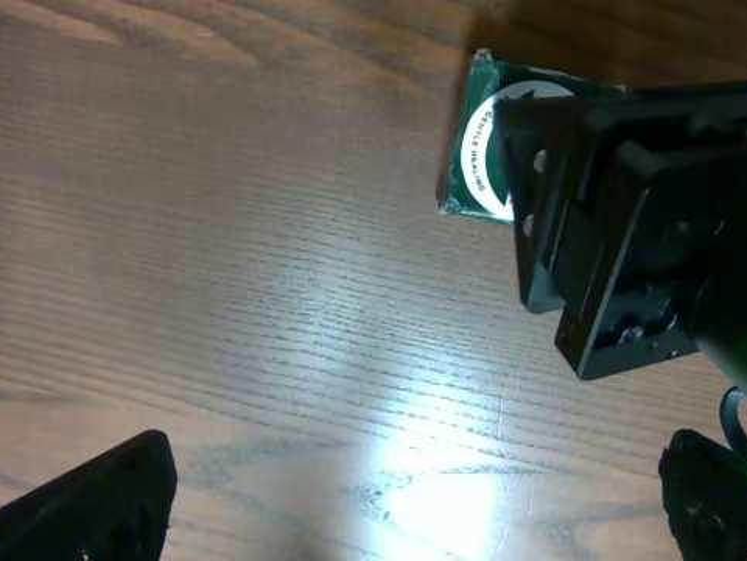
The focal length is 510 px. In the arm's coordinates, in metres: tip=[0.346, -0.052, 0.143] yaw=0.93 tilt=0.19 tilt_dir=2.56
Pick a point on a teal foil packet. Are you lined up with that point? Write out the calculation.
Teal foil packet: pixel (500, 80)
Spot straight below the gripper: (417, 268)
Gap right in the image: about 0.031 m
Gap up in the image: about 0.082 m
Image right, in the arm's axes = (cos(yaw), sin(yaw)) = (cos(0.93), sin(0.93)) = (0.598, 0.802)
Image up, in the arm's axes = (-sin(yaw), cos(yaw)) = (-0.802, 0.598)
Move = gap right * image right + gap up * image up = 0.031 * (0.598, 0.802) + 0.082 * (-0.802, 0.598) = (-0.047, 0.074) m
Target = tip + move = (0.346, -0.052) + (-0.047, 0.074) = (0.299, 0.022) m
Distance to move = sqrt((-0.047)^2 + 0.074^2) = 0.088 m
Lined up (within 0.02 m)? 0.088 >= 0.02, so no
